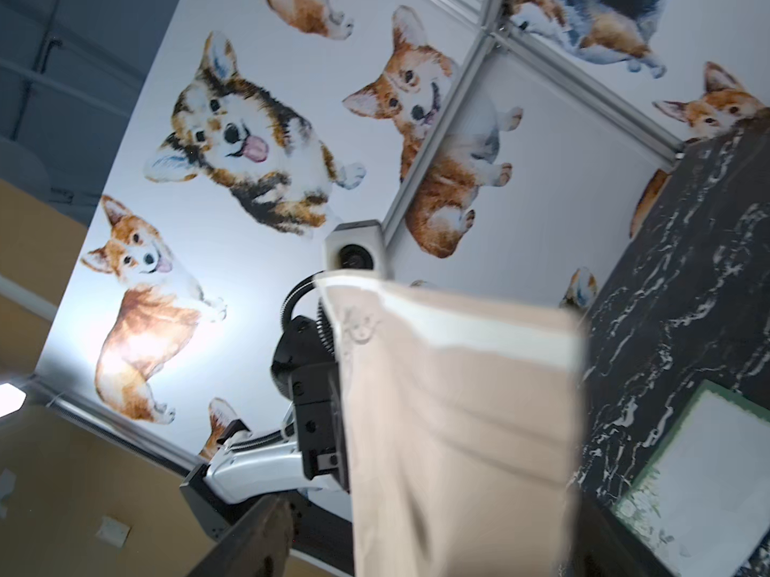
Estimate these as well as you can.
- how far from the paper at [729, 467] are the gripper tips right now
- 349 millimeters
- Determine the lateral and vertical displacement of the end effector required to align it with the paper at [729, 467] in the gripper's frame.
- right 259 millimeters, then down 171 millimeters
